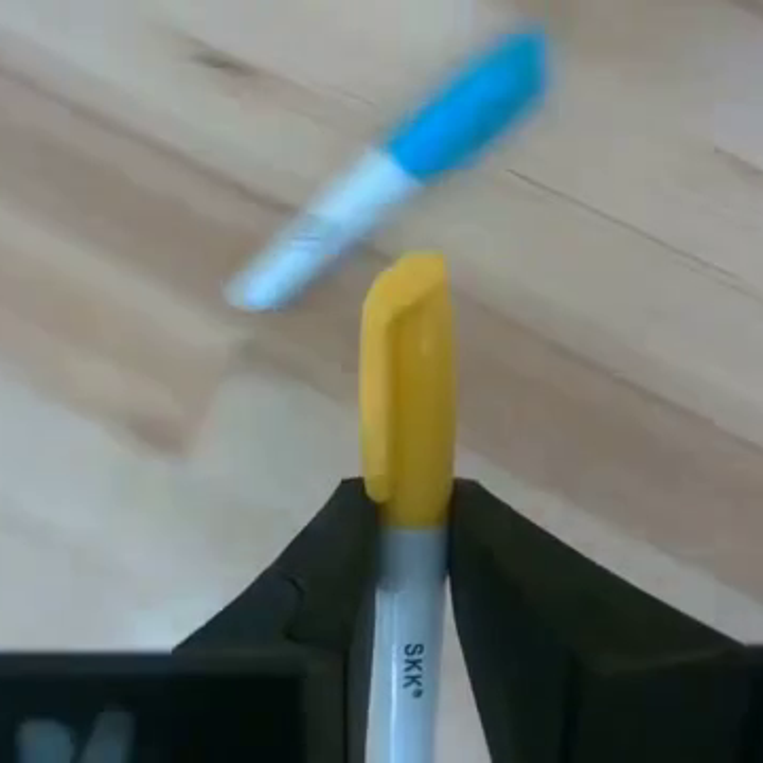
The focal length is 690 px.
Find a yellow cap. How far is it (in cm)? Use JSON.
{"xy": [410, 314], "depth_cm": 9.0}
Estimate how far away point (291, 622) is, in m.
0.063
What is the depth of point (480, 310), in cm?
16.5
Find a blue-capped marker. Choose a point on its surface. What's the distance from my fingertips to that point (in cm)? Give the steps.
Where the fingertips would meet: pixel (409, 502), depth ~ 10.9 cm
Blue-capped marker: pixel (490, 96), depth ~ 14.3 cm
Forward = object depth - fingertip depth = 14.3 - 10.9 = 3.4 cm
Right of the fingertips ~ 2.0 cm
Down from the fingertips ~ -7.9 cm
Total distance = sqrt(forward**2 + right**2 + down**2) = sqrt(3.4**2 + 2.0**2 + (-7.9)**2) = 8.8 cm
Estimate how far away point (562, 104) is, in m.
0.149
